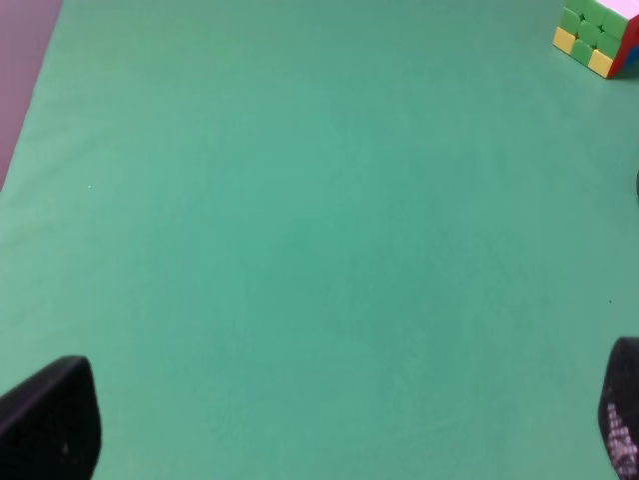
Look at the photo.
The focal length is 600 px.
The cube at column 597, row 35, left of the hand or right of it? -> From what I can see, right.
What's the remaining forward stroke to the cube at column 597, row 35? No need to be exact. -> 37 centimetres forward.
